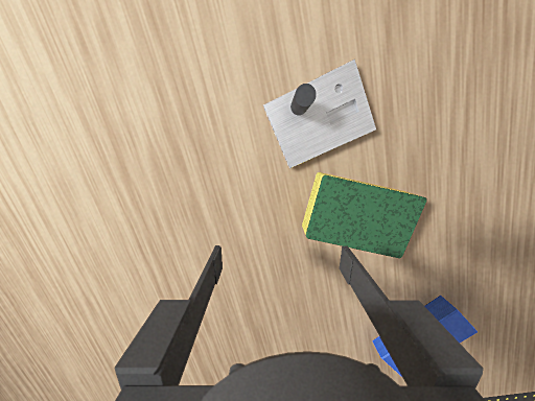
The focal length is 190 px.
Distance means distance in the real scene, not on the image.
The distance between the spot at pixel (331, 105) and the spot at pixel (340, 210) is 4 inches.
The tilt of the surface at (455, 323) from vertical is 90°.
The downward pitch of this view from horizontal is 76°.
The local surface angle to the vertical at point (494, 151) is 90°.
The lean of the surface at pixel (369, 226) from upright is 90°.
